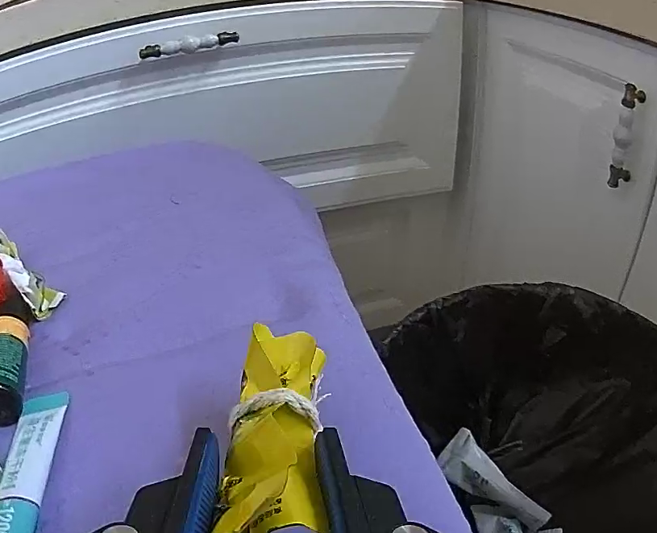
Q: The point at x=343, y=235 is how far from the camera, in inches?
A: Looks like 33.1in.
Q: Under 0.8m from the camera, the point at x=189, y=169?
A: Yes
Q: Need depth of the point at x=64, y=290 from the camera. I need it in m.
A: I'd estimate 0.239m.
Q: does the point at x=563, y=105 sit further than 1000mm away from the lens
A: No
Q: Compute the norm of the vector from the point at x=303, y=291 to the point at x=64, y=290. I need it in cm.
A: It's about 12.9cm.
